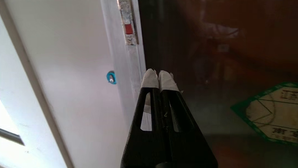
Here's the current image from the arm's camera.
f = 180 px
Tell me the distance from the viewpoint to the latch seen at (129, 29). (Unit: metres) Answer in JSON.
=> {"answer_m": 0.284}
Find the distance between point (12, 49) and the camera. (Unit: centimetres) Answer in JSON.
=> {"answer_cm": 79.5}
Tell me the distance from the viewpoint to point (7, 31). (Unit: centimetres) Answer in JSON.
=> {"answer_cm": 75.5}
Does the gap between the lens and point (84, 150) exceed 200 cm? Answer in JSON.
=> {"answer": false}
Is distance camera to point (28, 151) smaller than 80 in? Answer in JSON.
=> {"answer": true}
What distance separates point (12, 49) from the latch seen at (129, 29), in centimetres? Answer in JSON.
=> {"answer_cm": 78.7}
